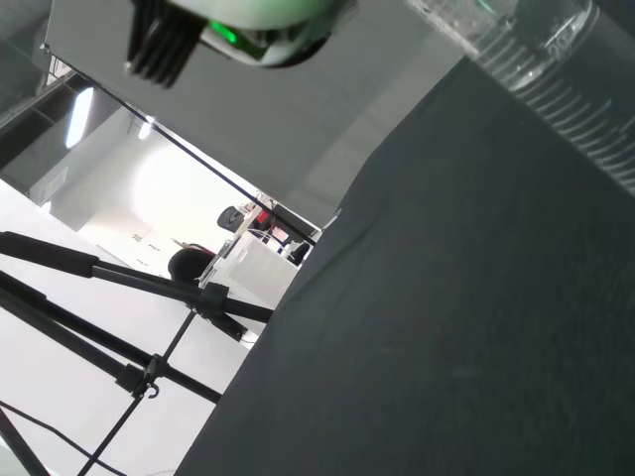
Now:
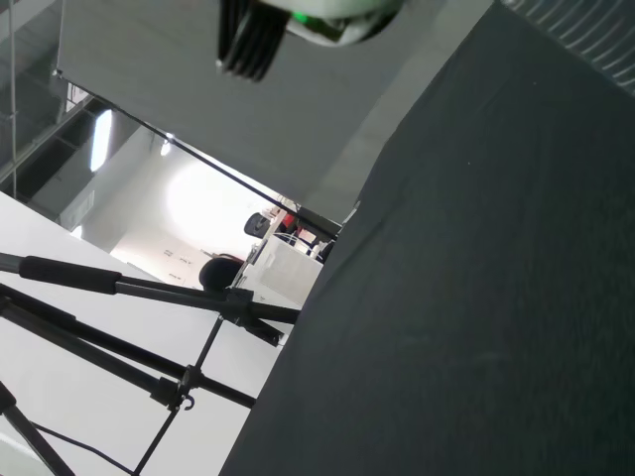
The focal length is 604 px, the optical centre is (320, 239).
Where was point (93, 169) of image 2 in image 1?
[69, 145]
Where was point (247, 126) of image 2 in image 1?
[232, 120]
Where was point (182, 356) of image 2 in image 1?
[144, 343]
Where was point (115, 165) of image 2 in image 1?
[91, 143]
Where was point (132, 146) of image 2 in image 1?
[110, 126]
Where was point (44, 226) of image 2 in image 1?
[15, 200]
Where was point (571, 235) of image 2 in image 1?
[545, 271]
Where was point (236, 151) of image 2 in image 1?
[219, 143]
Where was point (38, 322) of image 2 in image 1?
[8, 298]
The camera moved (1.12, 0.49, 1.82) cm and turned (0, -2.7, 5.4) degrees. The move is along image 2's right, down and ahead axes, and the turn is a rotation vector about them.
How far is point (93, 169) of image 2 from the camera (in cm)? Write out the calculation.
Same point in image 1: (69, 145)
Lens distortion: small
Without the rotation = (69, 145) rotated by (0, 2.7, -5.4) degrees = (94, 169)
Shift in x = 94 - 93 = 1 px, too small to triangulate
Depth ≈ 864.1 cm
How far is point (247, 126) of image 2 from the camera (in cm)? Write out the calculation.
Same point in image 1: (232, 120)
Lens distortion: small
Without the rotation = (232, 120) rotated by (0, 2.7, -5.4) degrees = (250, 128)
Shift in x = 250 - 247 = 3 px, too small to triangulate
Depth ≈ 234.3 cm
